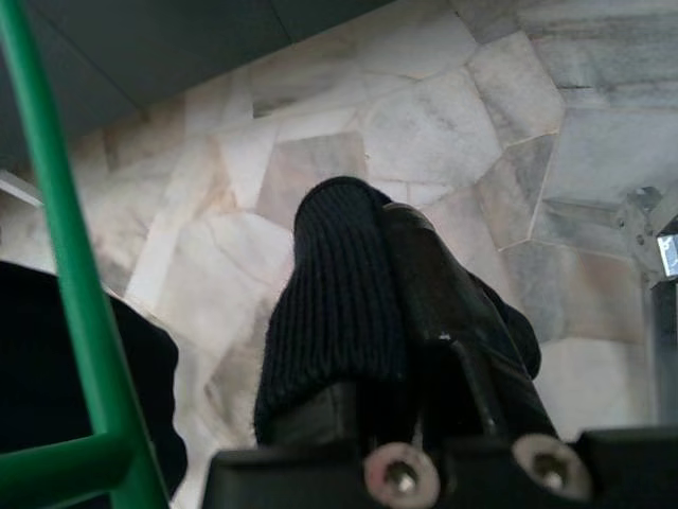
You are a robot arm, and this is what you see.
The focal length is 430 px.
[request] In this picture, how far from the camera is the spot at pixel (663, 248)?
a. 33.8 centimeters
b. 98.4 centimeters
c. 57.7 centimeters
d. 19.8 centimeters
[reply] a. 33.8 centimeters
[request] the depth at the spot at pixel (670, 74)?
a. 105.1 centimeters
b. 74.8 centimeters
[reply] b. 74.8 centimeters
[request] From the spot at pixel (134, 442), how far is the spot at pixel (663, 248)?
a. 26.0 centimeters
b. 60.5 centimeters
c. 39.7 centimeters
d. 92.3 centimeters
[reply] c. 39.7 centimeters
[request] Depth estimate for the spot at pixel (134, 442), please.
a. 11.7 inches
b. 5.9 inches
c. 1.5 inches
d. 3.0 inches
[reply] d. 3.0 inches
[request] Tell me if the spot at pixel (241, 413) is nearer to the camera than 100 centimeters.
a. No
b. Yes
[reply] b. Yes
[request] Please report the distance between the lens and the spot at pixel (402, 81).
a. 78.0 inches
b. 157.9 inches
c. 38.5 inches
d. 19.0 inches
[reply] c. 38.5 inches
